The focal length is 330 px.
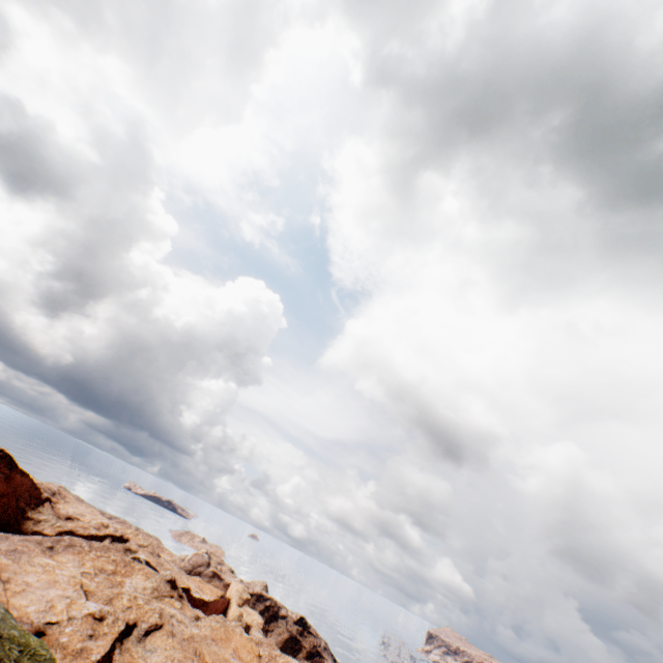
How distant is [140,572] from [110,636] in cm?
2621

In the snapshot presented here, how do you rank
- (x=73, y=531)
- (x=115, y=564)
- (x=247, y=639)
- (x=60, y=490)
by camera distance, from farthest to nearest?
1. (x=60, y=490)
2. (x=73, y=531)
3. (x=115, y=564)
4. (x=247, y=639)

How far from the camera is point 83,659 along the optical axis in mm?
29734

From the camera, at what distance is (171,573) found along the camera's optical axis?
184ft

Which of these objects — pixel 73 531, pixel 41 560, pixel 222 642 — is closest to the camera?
pixel 41 560

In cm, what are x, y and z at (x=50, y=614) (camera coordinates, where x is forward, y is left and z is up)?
(3253, 2760, -2780)

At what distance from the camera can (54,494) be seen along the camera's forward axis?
69.9 meters

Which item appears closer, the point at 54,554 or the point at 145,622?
the point at 145,622

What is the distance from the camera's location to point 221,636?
4550cm

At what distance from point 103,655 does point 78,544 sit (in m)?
26.6

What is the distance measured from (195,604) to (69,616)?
131 feet

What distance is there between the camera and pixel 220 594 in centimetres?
7200

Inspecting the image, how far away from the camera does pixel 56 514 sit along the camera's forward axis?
65375 mm

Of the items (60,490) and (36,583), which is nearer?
(36,583)

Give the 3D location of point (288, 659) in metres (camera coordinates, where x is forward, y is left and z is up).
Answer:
(59.94, 7.77, -59.28)

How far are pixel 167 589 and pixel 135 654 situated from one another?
21526 millimetres

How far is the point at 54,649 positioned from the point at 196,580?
5143 cm

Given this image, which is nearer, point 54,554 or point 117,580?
point 54,554

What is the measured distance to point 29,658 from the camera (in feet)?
87.0

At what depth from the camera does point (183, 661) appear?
33.8 m

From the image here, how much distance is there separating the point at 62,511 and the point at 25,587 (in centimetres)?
4127

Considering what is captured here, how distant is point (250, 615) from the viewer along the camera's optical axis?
74.2 m

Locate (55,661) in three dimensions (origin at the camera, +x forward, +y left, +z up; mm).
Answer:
(28406, 23657, -28273)
